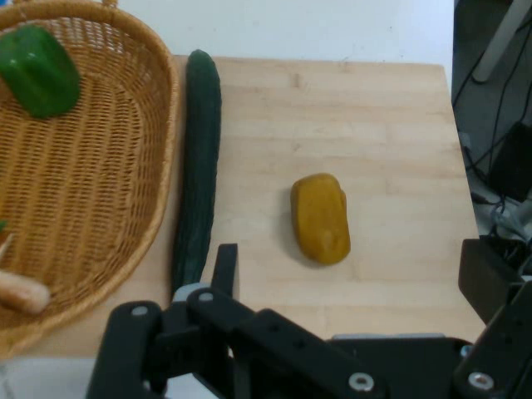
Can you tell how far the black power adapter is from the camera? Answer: around 1.241m
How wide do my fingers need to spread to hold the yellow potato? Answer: around 0.053m
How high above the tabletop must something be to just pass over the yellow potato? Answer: around 0.051m
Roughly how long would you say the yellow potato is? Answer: around 0.090m
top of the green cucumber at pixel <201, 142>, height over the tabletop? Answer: around 0.051m
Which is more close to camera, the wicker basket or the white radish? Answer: the white radish
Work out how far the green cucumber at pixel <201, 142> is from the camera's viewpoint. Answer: around 0.518m
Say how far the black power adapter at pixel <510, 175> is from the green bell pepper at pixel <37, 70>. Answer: around 1.107m
